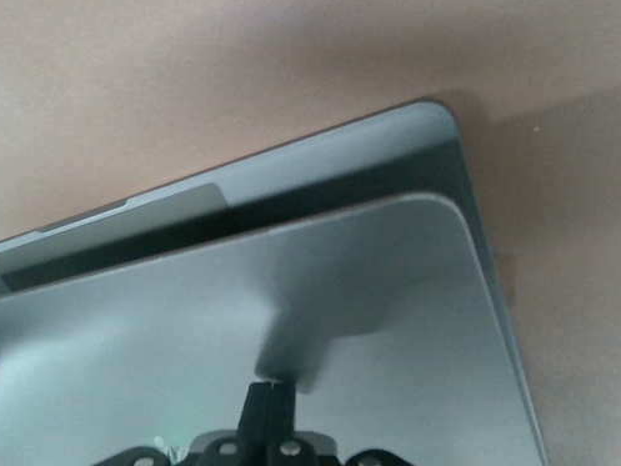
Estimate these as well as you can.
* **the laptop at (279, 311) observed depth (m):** 0.147
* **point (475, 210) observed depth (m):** 0.160
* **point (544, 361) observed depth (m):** 0.186
